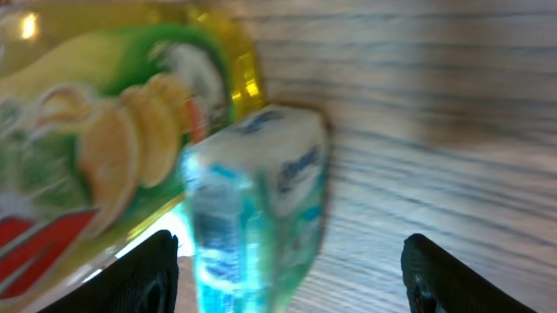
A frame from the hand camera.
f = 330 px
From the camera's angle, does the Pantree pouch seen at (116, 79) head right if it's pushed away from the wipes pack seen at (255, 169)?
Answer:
no
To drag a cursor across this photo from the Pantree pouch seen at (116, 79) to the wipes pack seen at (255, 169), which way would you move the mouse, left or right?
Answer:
right
